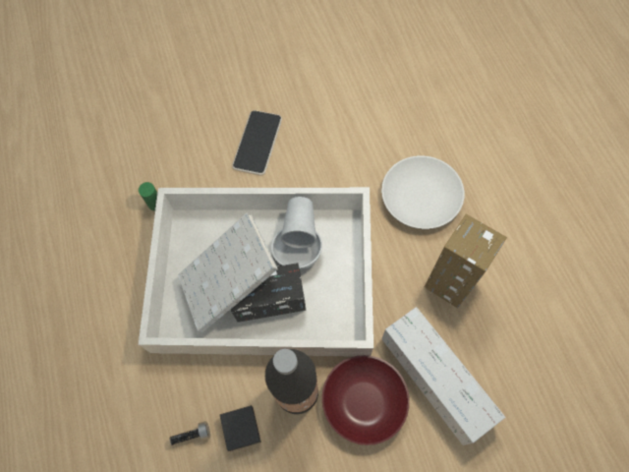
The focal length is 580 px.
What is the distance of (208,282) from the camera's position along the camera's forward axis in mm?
1016

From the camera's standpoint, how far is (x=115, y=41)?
1326mm

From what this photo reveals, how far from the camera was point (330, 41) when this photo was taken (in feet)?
4.293

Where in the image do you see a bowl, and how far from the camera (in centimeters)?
[423,192], 115.4 centimeters

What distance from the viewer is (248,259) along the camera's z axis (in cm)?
98.0

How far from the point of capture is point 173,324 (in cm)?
106.2

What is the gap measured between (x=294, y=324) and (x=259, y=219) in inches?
8.80

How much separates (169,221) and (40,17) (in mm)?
664

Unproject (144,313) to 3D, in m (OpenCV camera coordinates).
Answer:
(-0.296, 0.135, 0.998)

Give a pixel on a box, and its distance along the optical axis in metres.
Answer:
[240, 428], 0.966 metres

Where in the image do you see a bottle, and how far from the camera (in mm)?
[292, 381], 792 mm

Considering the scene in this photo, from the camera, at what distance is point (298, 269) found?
1.016 meters

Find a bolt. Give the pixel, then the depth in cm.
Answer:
[192, 434], 97.1 cm

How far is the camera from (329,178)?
117.5cm

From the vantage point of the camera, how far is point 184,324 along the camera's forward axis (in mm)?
1063

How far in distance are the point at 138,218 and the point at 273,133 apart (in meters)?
0.330

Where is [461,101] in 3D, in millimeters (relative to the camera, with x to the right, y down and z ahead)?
(311, -285, 1238)

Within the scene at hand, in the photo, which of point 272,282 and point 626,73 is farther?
point 626,73

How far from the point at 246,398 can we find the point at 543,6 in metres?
1.078

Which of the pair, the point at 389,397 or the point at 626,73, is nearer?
the point at 389,397
